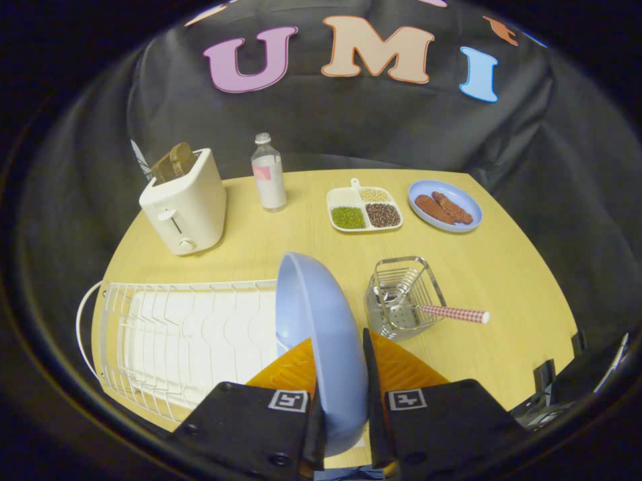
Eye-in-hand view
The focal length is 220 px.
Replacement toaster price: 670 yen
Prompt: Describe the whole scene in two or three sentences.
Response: A gripper reaches over a light yellow table set with kitchen items and holds a light blue dish above it. On the table are a white toaster with bread, a bottle, a divided white dish of small grains or beans, a plate of brown food, a metal basket and a white wire rack. Behind the table hangs a dark cloth with colorful letters on it.

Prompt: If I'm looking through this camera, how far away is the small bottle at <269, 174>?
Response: 431 mm

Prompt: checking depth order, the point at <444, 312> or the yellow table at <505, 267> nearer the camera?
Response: the point at <444, 312>

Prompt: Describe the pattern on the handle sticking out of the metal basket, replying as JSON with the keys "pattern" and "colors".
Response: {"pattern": "checkered", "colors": ["red", "white"]}

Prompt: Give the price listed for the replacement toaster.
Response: 670 yen

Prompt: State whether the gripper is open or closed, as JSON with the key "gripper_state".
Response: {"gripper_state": "closed"}

